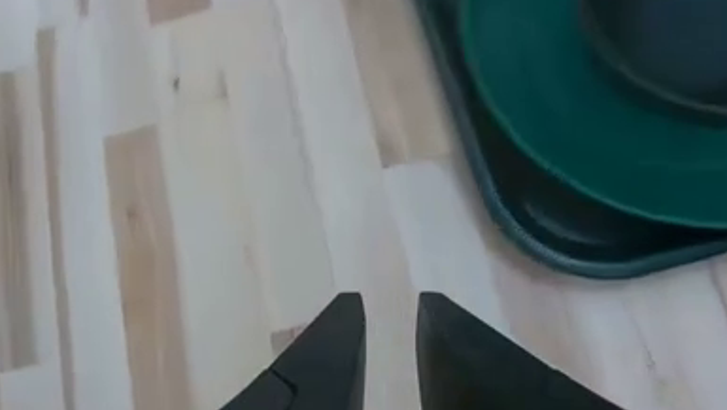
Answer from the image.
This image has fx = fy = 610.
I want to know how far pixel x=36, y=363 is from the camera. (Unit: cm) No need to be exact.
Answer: 36
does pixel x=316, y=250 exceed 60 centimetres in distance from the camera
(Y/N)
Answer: N
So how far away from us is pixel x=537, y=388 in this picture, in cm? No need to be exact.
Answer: 7
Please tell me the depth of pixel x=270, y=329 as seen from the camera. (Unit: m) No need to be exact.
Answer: 0.35
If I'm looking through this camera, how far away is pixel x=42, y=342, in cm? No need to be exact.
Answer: 37
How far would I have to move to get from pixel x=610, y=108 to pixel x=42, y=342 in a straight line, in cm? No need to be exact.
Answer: 36
